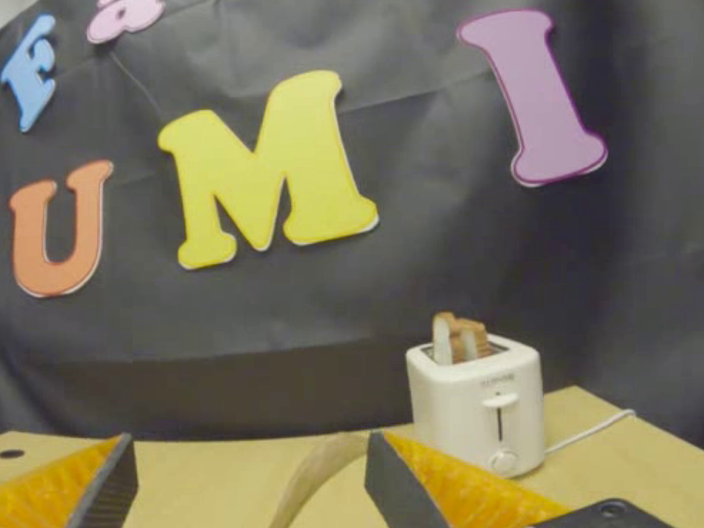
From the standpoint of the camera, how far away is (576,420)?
1.872ft

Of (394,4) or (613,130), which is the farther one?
(394,4)

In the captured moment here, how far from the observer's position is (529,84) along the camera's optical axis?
61.3cm

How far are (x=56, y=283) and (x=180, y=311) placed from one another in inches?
13.69

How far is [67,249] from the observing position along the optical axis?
2.826ft

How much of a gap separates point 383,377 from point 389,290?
152 mm

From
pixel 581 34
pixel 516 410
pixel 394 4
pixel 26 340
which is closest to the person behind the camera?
pixel 516 410

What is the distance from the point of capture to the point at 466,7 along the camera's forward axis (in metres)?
0.64

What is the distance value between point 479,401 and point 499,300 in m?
0.24

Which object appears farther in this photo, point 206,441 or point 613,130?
point 206,441

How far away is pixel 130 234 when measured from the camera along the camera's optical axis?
0.82m

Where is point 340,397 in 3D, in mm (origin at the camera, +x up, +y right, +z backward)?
(-235, -11, -713)

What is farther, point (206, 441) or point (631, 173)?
point (206, 441)

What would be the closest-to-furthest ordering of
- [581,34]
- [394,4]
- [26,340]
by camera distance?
[581,34], [394,4], [26,340]

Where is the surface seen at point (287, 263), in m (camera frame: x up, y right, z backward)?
(0.002, -0.098, -0.720)

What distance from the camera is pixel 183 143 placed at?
0.79m

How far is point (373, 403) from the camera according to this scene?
708 mm

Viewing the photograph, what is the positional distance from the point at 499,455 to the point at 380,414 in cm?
29.4

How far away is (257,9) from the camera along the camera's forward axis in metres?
0.77

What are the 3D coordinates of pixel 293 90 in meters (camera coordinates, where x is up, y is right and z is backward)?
(0.325, -0.084, -0.726)

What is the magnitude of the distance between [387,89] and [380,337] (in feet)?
1.39

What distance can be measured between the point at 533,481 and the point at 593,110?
1.830 feet

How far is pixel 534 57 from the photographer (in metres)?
0.61
